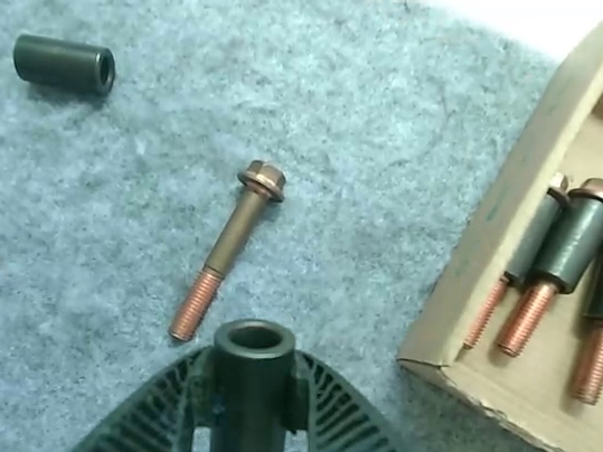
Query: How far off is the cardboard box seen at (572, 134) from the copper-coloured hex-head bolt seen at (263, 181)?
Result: Roughly 4.1 in
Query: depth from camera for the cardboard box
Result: Roughly 6.2 in
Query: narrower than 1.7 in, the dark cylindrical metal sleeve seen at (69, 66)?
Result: Yes
